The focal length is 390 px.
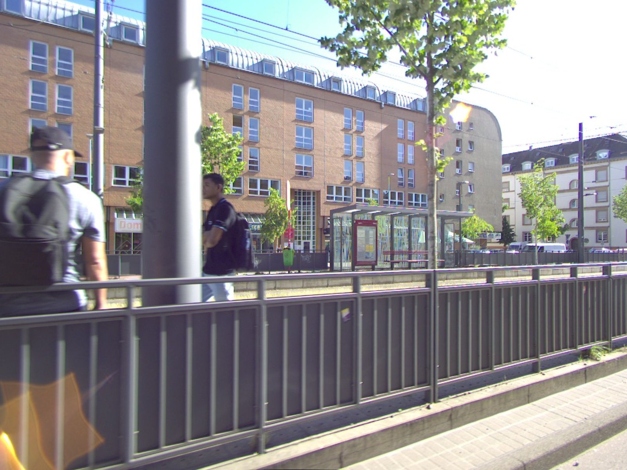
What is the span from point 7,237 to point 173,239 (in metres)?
0.80

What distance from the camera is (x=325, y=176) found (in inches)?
1606

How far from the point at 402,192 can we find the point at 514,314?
44.3 metres

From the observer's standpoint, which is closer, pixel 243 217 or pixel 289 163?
pixel 243 217

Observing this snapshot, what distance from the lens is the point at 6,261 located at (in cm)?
150

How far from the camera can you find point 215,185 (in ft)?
10.4

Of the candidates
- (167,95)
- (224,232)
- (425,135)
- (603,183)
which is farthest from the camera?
(603,183)

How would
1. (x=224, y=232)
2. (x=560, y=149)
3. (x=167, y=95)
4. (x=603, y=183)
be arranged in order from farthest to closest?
(x=560, y=149) → (x=603, y=183) → (x=224, y=232) → (x=167, y=95)

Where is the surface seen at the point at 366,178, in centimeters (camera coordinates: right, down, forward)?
(600, -611, 4371)

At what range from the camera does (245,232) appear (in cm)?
339

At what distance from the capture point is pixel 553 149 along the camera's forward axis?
7255 cm

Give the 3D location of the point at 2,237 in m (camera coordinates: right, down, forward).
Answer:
(-1.20, 0.01, 1.44)

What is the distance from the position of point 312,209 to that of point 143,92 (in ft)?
131

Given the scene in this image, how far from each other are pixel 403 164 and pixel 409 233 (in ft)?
93.6

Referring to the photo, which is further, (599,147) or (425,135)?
(599,147)

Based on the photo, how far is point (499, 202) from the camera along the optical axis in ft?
203

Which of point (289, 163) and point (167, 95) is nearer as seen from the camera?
point (167, 95)

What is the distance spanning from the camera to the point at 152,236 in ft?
6.86

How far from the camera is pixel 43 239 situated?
1.52 metres

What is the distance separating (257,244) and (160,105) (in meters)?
1.57

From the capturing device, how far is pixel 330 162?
41.2 m

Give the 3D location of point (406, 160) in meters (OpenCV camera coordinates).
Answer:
(11.09, -8.56, 46.95)

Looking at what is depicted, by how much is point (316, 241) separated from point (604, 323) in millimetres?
36473
